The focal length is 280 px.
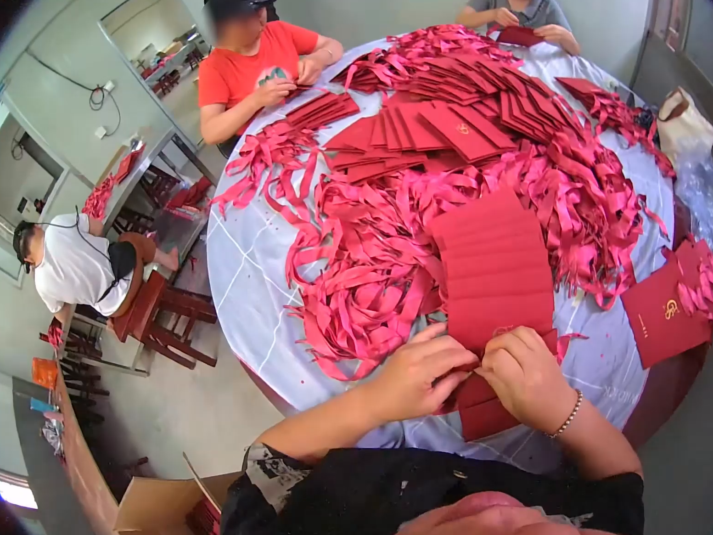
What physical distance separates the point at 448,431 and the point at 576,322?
252 mm

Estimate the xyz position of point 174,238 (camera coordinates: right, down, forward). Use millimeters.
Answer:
(-1382, -225, 1813)

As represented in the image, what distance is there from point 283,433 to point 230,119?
88.2cm

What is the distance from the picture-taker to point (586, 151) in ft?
1.083

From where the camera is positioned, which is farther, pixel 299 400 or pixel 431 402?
pixel 299 400

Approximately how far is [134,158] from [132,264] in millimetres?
766

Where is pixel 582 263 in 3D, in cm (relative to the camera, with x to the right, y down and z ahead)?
(36.0, -0.8, 34.6)

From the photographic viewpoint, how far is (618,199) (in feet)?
1.046

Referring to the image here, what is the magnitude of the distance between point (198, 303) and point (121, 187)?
887 millimetres

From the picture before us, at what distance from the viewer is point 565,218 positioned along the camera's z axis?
315 mm

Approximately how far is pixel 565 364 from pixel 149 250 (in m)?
1.874

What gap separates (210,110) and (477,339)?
40.00 inches

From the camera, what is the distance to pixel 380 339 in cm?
38.4

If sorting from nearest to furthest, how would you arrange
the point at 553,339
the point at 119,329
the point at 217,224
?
the point at 553,339 < the point at 217,224 < the point at 119,329

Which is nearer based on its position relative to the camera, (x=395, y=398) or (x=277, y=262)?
(x=395, y=398)

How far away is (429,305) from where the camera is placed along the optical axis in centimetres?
39.3

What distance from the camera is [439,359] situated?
26.7cm

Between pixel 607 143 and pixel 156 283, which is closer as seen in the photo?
pixel 607 143

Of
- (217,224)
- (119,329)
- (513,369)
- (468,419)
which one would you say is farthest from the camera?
(119,329)

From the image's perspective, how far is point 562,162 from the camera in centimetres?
35.6

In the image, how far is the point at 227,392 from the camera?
1.350 metres

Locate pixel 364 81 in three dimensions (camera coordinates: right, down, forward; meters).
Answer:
(0.013, -0.511, 0.657)

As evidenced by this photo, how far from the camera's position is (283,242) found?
0.517 m
